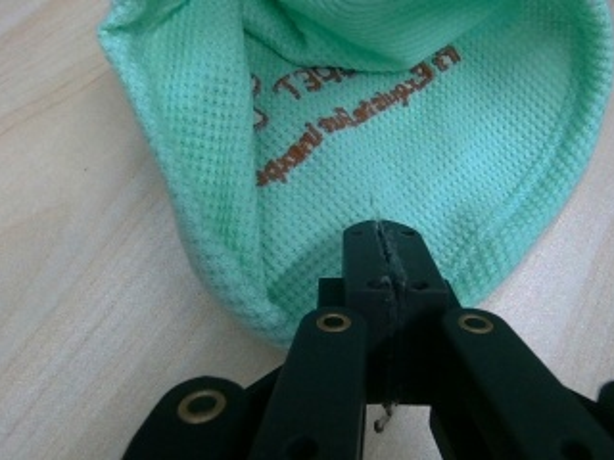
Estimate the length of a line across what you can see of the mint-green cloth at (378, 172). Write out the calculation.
Physical size: about 10.5 cm
Endpoints: (164, 172), (580, 172)
Size in pixels = 580 - 164 = 416 px
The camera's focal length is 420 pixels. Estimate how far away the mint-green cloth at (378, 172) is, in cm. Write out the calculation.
Depth = focal length * physical size / size in pixels = 420 * 10.5 / 416 = 10.6 cm
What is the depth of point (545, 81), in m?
0.114
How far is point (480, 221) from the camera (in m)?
0.100
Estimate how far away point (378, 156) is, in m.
0.102
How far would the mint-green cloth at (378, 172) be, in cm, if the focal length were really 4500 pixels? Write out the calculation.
Depth = focal length * physical size / size in pixels = 4500 * 10.5 / 416 = 113.6 cm
